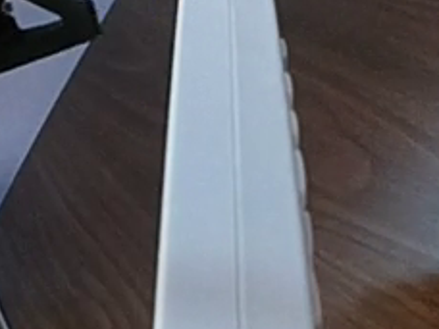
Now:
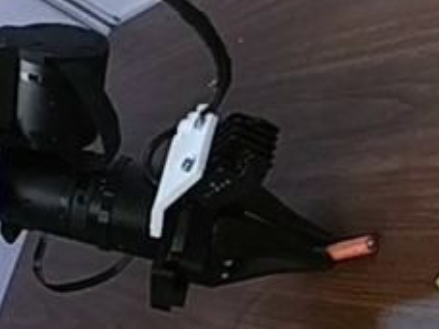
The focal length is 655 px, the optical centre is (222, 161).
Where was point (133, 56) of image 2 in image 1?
out of view
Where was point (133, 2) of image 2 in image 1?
out of view
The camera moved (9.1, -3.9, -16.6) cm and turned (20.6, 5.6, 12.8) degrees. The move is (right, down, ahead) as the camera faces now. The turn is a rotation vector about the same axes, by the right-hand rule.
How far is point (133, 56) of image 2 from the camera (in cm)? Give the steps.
Match in image 1: out of view, so can't triangulate
Depth: about 83.6 cm
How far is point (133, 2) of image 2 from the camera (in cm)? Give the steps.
Match in image 1: out of view, so can't triangulate
Depth: about 93.7 cm
